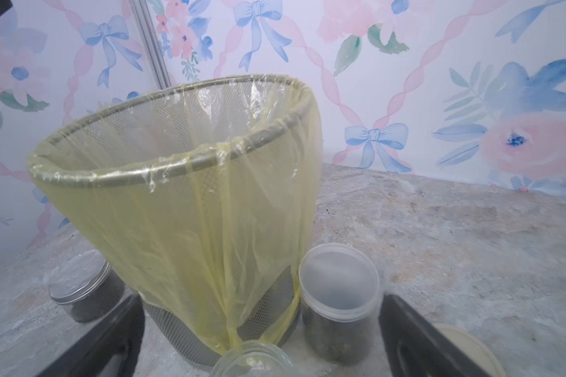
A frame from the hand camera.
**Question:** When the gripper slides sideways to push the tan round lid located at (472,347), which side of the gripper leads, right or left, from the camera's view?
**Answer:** right

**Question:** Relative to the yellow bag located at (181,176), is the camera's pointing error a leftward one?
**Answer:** no

